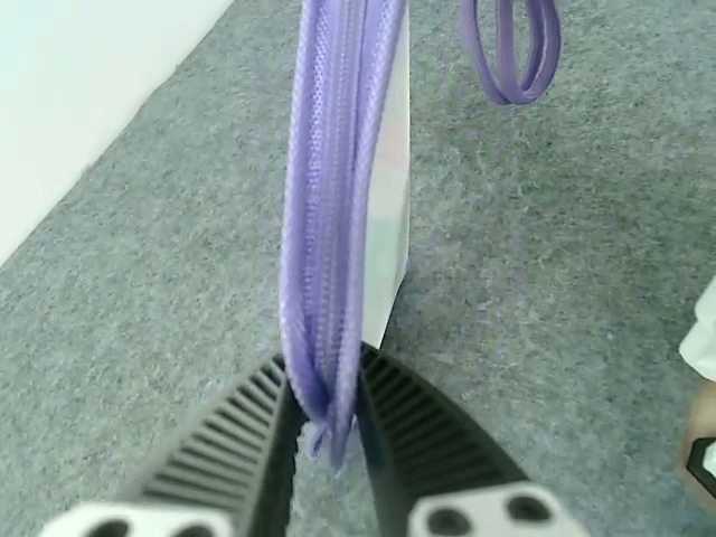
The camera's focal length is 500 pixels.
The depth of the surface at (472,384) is 0.269 m.
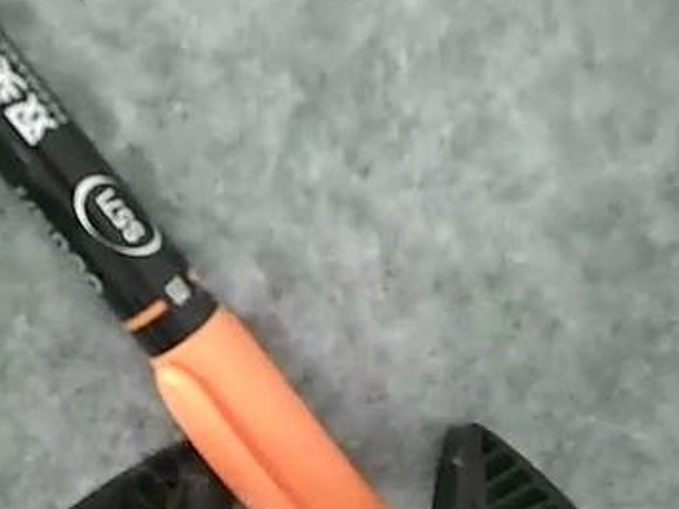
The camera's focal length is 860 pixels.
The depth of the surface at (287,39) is 0.109 m.
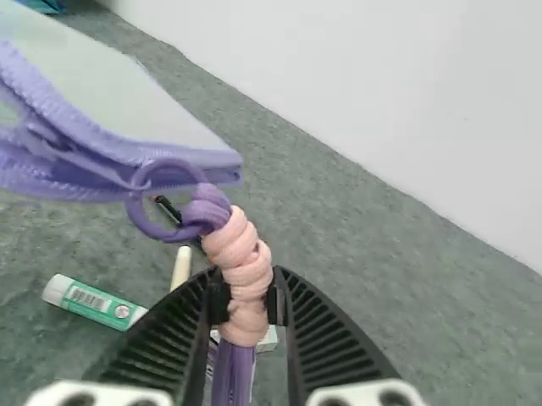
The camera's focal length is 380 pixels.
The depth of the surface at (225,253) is 0.118 m.
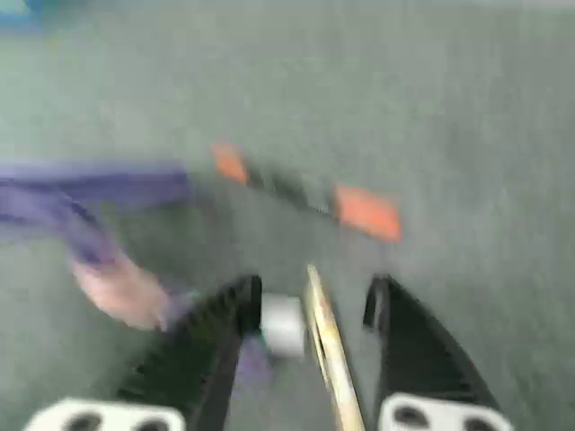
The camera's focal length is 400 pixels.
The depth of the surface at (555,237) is 0.253 m.
